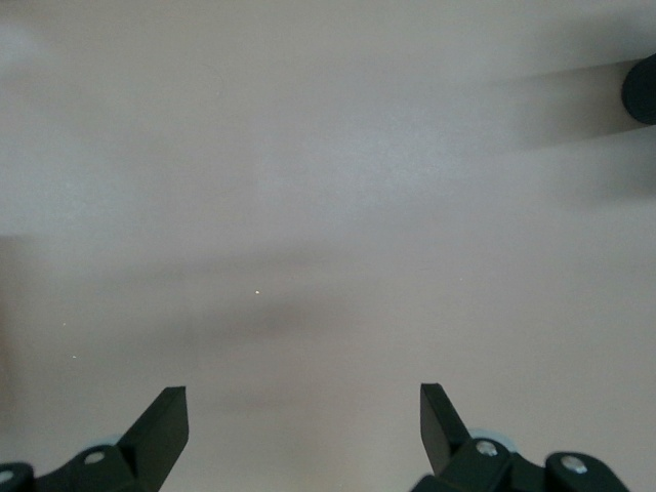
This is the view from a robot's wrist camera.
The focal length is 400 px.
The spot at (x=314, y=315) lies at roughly 24 inches from the camera.
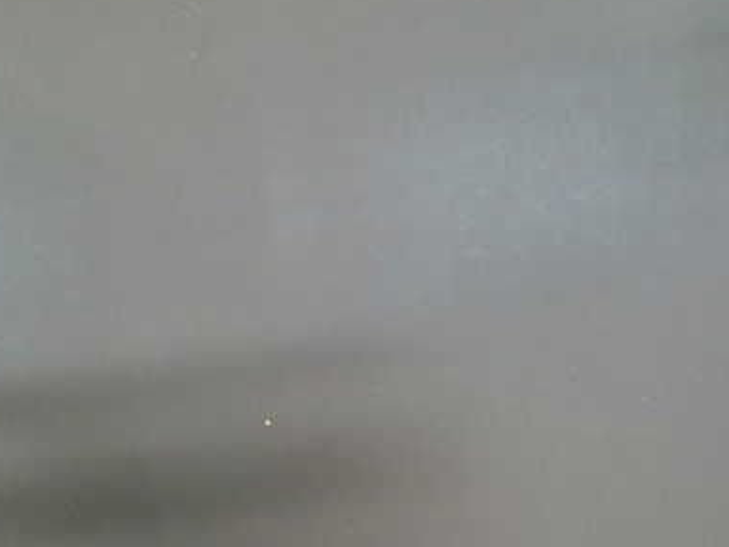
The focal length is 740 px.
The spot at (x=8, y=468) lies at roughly 25 inches from the camera.
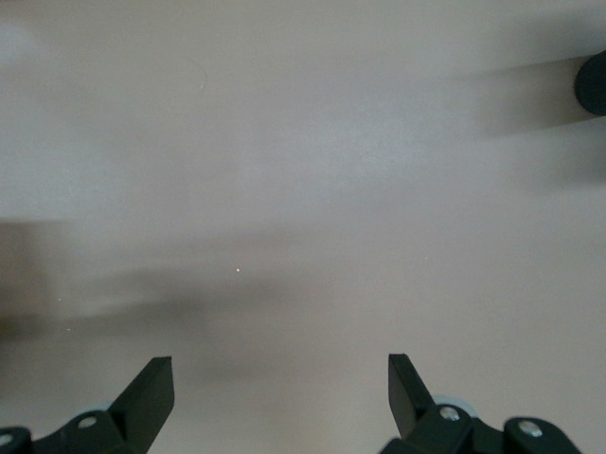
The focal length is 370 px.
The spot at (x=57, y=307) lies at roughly 25 inches from the camera.
